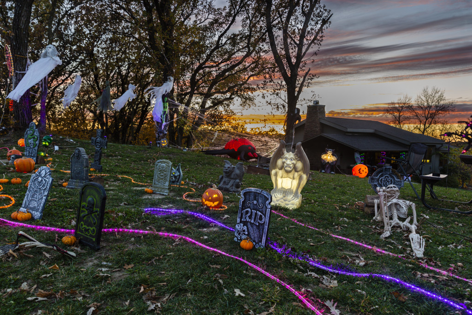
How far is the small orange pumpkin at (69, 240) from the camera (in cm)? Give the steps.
Endpoints: (61, 240), (76, 240)
Physical size: about 26.1 cm
Apparent size = 76 - 61 = 15 px
Focal length: about 280 px
Distance = focal length * physical size / apparent size = 280 * 26.1 / 15 = 487.2 cm
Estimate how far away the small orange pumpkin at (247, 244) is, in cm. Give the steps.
Endpoints: (239, 244), (253, 244)
Physical size: about 24.6 cm
Apparent size = 253 - 239 = 14 px
Distance = focal length * physical size / apparent size = 280 * 24.6 / 14 = 492.0 cm
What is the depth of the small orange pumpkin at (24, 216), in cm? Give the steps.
Endpoints: (17, 215), (31, 217)
Physical size: about 29.5 cm
Apparent size = sqrt((31 - 17)^2 + (217 - 215)^2) = 14 px
Distance = focal length * physical size / apparent size = 280 * 29.5 / 14 = 590.0 cm
